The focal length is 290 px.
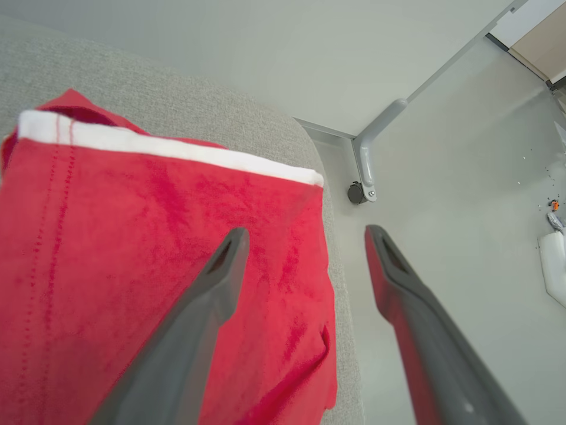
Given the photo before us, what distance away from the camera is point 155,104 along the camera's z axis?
23.0 cm

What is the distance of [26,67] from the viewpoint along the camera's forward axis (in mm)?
191

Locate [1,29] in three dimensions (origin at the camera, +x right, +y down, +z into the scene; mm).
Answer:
(-193, -125, 196)

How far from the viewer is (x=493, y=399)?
0.165ft

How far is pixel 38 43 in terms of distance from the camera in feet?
0.669

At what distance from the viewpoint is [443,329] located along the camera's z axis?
6.4 cm

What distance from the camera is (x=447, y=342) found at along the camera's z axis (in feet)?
0.202

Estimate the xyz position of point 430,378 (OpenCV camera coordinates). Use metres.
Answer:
(0.030, 0.034, 0.057)

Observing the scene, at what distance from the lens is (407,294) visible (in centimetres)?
7.5

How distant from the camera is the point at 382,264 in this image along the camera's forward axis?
0.086m

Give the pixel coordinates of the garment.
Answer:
(123, 248)
